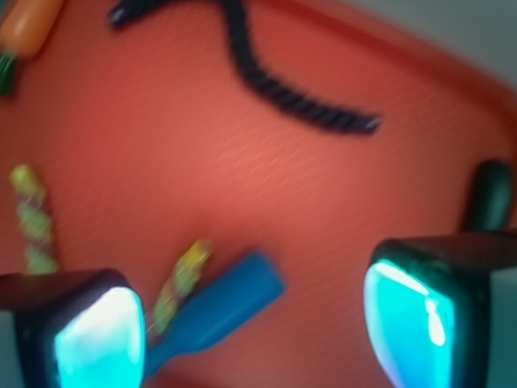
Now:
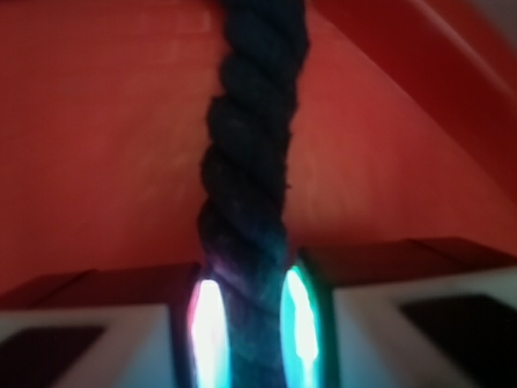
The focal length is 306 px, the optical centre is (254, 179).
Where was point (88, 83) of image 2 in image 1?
[183, 53]
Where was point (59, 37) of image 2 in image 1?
[163, 38]
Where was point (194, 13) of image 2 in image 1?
[217, 10]
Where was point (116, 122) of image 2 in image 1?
[201, 65]
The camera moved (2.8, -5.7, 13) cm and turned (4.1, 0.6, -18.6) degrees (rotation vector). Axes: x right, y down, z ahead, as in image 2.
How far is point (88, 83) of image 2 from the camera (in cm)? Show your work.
In image 1: (183, 53)
Lens distortion: too large to triangulate
Estimated depth ≈ 9.2 cm
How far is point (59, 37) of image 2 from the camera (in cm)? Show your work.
In image 1: (163, 38)
Lens distortion: too large to triangulate
Estimated depth ≈ 9.2 cm
